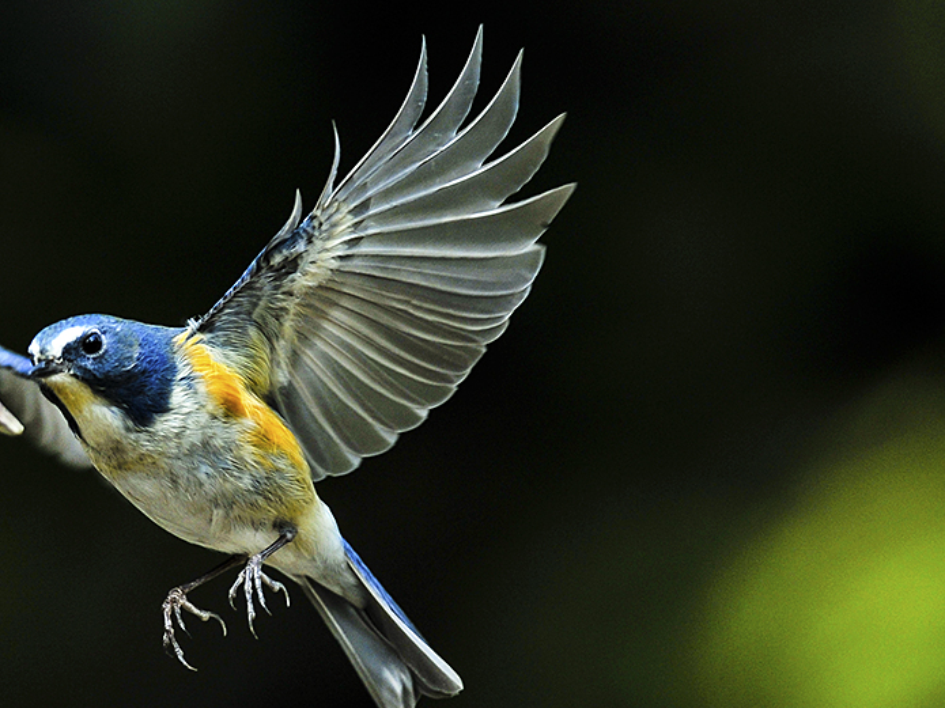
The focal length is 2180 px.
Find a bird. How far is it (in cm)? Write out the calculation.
Location: (293, 366)
Opposite edges: (135, 502), (559, 121)
Apparent size = √((559 − 135)² + (502 − 121)²) = 570 px
True size ≈ 10.4 cm
Distance from the camera = focal length × true size ÷ apparent size = 2180 × 10.4 ÷ 570 = 39.8 cm
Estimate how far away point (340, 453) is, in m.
0.414
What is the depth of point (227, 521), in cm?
39.6
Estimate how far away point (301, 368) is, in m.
0.417
